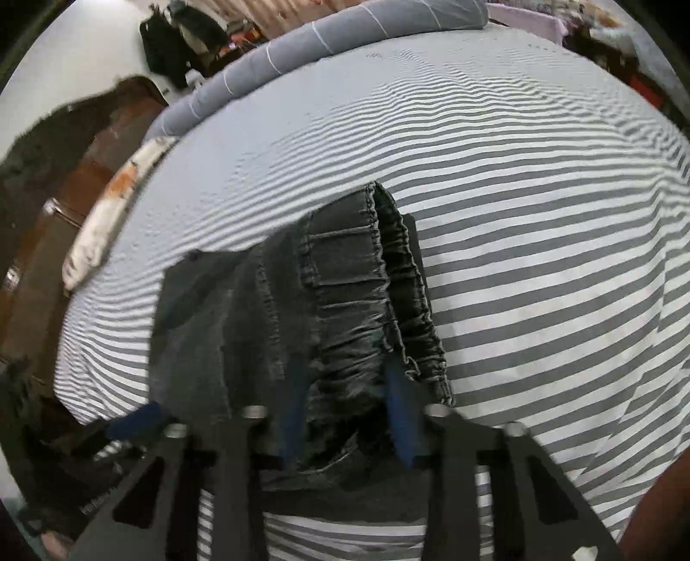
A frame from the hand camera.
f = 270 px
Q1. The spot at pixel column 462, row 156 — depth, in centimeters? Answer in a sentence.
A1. The distance between the lens and the spot at pixel column 462, row 156 is 23.2cm.

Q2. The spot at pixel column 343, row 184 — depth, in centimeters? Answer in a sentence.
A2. The distance between the lens and the spot at pixel column 343, row 184 is 26.9cm.

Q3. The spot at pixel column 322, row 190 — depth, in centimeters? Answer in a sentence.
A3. The distance between the lens and the spot at pixel column 322, row 190 is 27.7cm.

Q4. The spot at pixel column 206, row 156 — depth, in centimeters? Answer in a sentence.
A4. The distance between the lens and the spot at pixel column 206, row 156 is 51.5cm.

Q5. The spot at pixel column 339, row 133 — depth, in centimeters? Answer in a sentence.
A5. The distance between the lens and the spot at pixel column 339, row 133 is 32.8cm.

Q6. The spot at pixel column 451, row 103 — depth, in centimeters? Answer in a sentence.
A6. The distance between the lens and the spot at pixel column 451, row 103 is 28.5cm.

